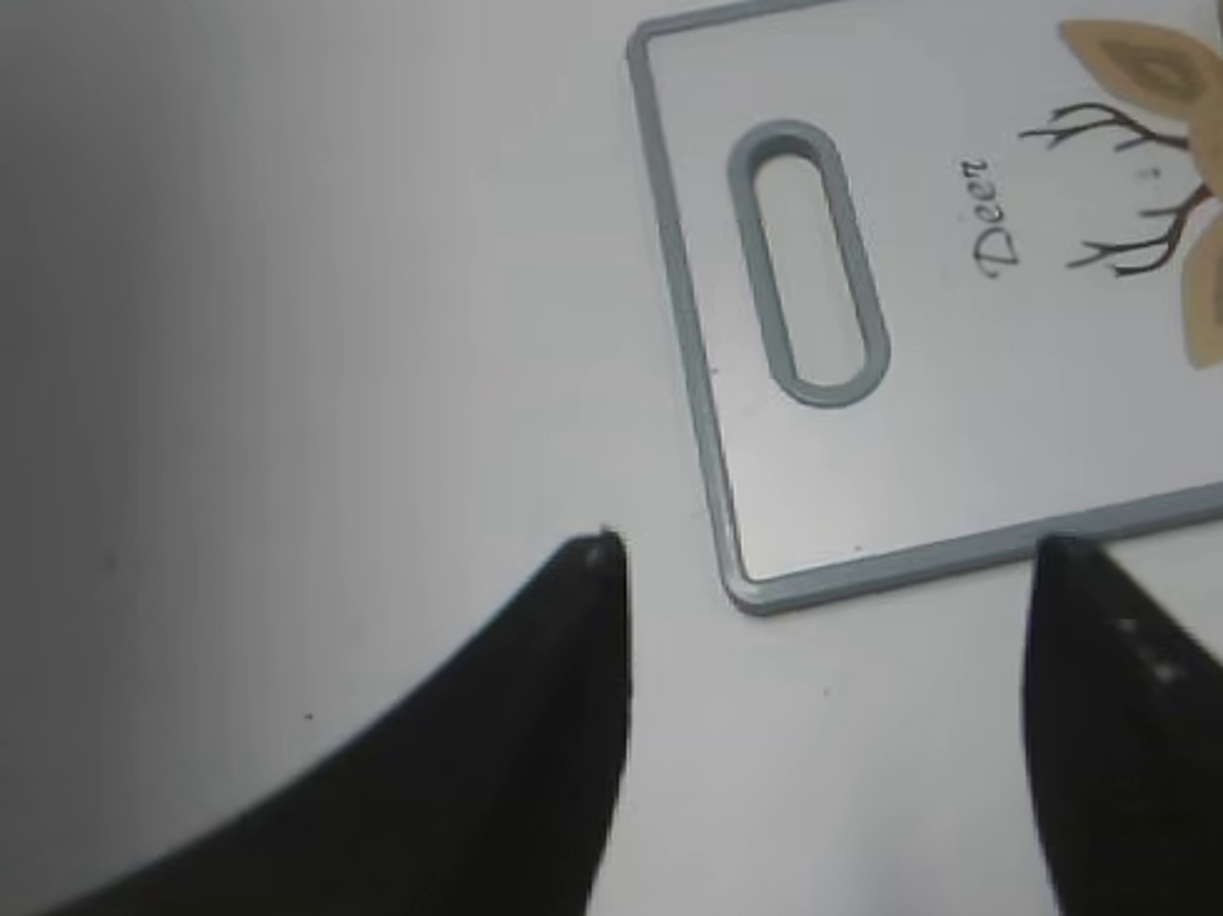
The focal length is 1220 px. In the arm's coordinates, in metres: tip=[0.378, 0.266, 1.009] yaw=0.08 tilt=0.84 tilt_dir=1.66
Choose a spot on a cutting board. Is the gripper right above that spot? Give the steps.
Cutting board: at (819, 415)
Going straight down, the gripper lands at: (811, 832)
Error right in the picture ≈ 0.003 m
Error up in the picture ≈ 0.119 m
Picture right, in the arm's axes = (cos(yaw), sin(yaw)) = (cos(0.08), sin(0.08)) = (0.997, 0.080)
Picture up, in the arm's axes = (-sin(yaw), cos(yaw)) = (-0.080, 0.997)
Move = error right × picture right + error up × picture up = 0.003 × (0.997, 0.080) + 0.119 × (-0.080, 0.997) = (-0.007, 0.119) m
Target = tip + move = (0.378, 0.266) + (-0.007, 0.119) = (0.371, 0.385) m
Length of the move = √((-0.007)² + 0.119²) = 0.119 m
Lined up (within 0.02 m)? 0.119 ≥ 0.02, so no
